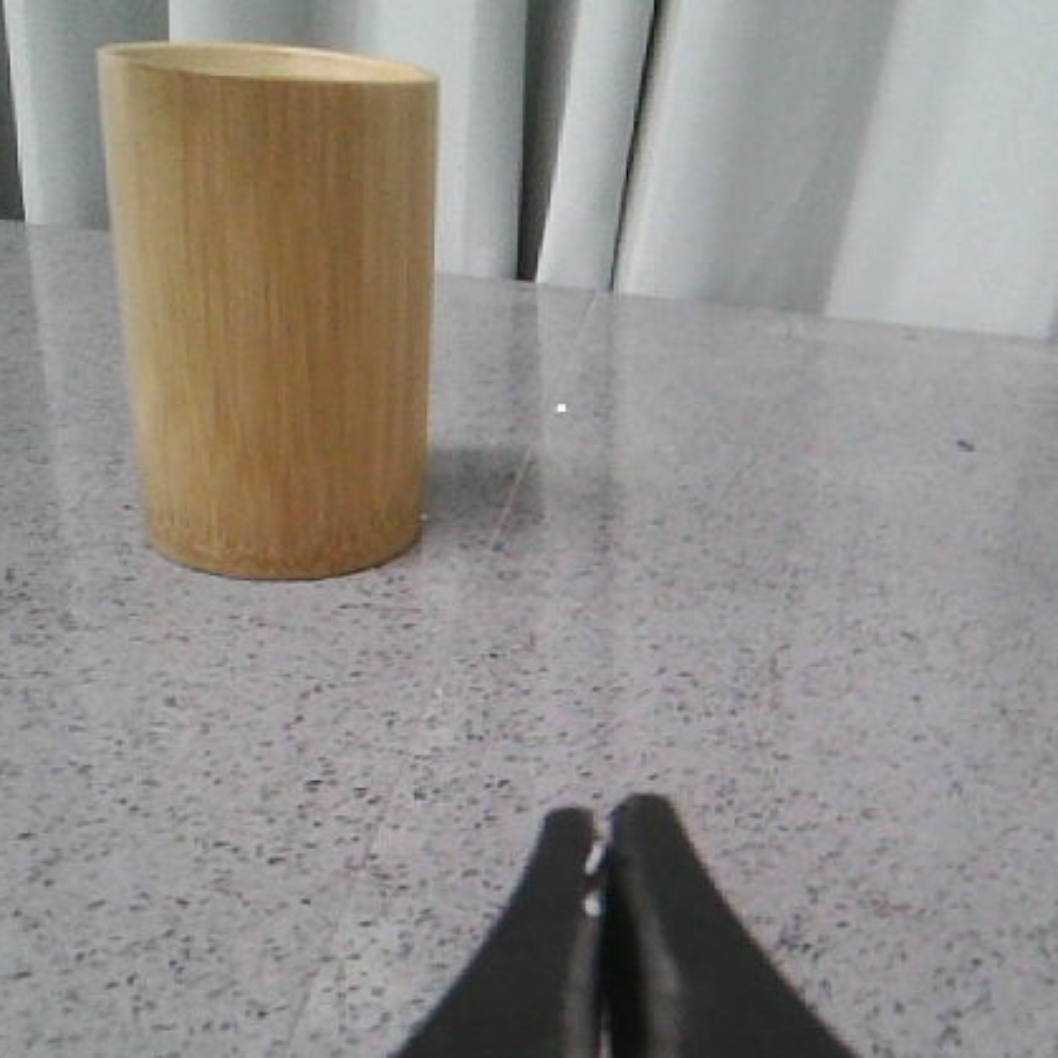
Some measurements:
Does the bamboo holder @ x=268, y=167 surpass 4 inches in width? no
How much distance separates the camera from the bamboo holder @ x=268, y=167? 29 centimetres
